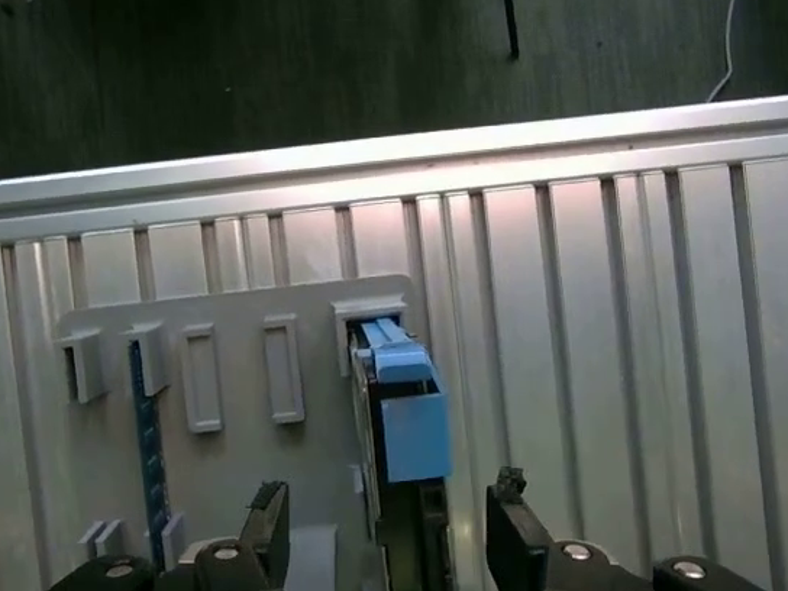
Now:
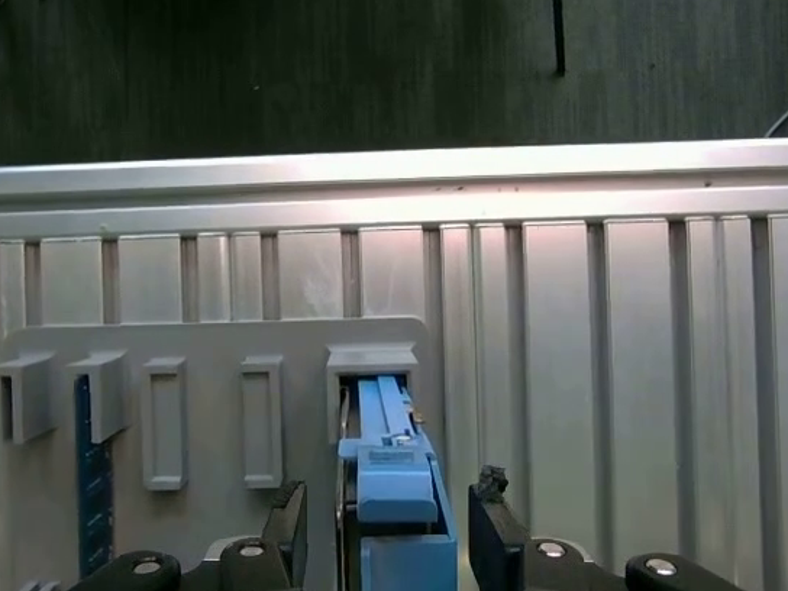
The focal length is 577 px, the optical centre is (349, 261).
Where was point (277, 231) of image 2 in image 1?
[281, 211]
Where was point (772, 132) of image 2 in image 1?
[713, 96]
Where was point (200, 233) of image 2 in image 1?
[217, 219]
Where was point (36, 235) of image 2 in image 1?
[77, 231]
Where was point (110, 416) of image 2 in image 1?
[156, 374]
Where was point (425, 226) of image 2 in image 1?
[403, 199]
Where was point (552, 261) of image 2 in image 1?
[509, 220]
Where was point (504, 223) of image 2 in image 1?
[468, 192]
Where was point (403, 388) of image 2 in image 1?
[398, 325]
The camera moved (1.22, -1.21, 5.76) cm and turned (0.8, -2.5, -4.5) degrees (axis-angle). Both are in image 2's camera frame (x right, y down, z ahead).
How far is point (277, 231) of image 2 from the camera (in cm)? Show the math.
Match in image 1: (281, 211)
Lens distortion: small
Corrected for the turn = (281, 211) rotated by (-0.8, 2.5, 4.5) degrees = (310, 215)
Shift in x = 310 - 277 = 33 px
Pixels from centre = 310 - 349 = -39 px
Depth = (focal length * move right - pixels from centre * move ahead) / shift = (577 * 1.22 - (-39) * 5.76) / 33 = (703.94 - (-224.64)) / 33 = 928.58 / 33 = 28.1 cm
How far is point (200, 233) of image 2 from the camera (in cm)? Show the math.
Match in image 1: (217, 219)
Lens distortion: small
Corrected for the turn = (217, 219) rotated by (-0.8, 2.5, 4.5) degrees = (247, 218)
Shift in x = 247 - 200 = 47 px
Pixels from centre = 247 - 349 = -102 px
Depth = (focal length * move right - pixels from centre * move ahead) / shift = (577 * 1.22 - (-102) * 5.76) / 47 = (703.94 - (-587.52)) / 47 = 1291.46 / 47 = 27.5 cm
